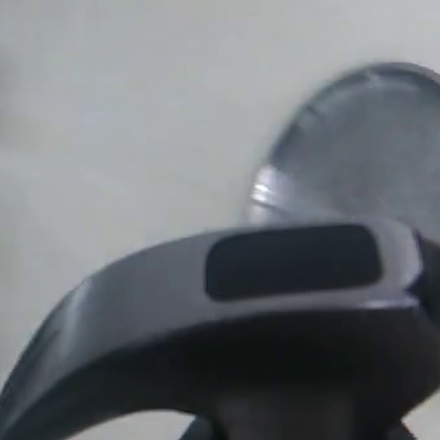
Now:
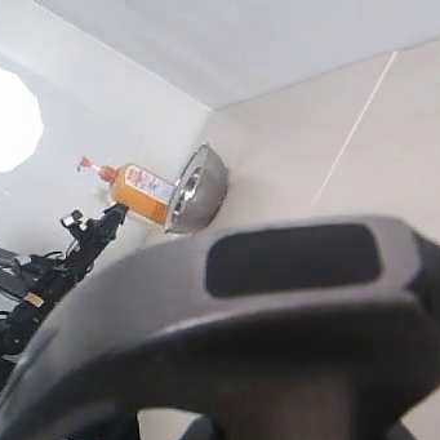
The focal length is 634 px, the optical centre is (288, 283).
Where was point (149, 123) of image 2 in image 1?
out of view
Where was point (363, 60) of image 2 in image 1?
out of view
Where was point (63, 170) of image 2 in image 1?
out of view
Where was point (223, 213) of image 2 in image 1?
out of view
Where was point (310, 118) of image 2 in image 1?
out of view
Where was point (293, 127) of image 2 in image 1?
out of view
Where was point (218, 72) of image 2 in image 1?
out of view
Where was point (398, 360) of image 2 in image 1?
on the gripper
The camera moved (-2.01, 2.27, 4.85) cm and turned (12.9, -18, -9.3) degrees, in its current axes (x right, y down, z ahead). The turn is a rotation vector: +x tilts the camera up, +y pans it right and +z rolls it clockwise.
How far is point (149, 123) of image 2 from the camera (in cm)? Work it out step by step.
Match in image 1: out of view, so can't triangulate
Depth by eye ≈ 191.9 cm
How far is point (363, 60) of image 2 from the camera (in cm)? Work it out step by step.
Match in image 1: out of view, so can't triangulate
Depth by eye ≈ 96.8 cm
